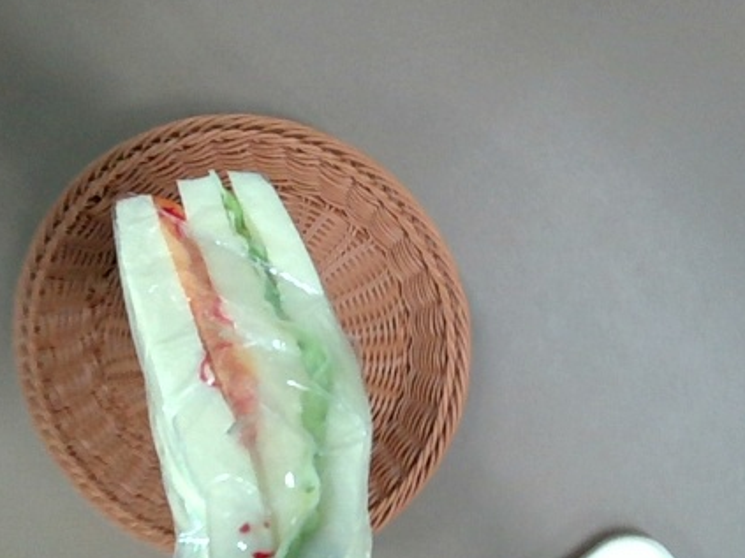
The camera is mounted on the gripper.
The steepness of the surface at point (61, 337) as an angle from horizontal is 61°.
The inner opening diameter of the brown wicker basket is 11 inches.
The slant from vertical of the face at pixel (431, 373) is 28°.
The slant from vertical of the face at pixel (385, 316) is 86°.
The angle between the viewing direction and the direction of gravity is 7°.
